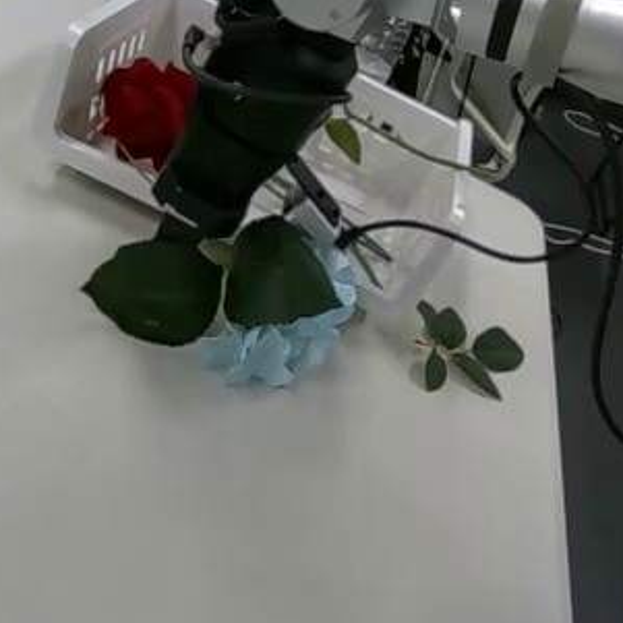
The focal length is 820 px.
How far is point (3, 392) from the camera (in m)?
0.516
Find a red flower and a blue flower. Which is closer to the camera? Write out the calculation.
Red flower: pixel (147, 108), depth ≈ 70.0 cm
Blue flower: pixel (280, 340), depth ≈ 60.1 cm
Comparison: 60.1 < 70.0
Closer: blue flower
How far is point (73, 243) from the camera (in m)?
0.653
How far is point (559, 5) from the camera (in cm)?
45.0
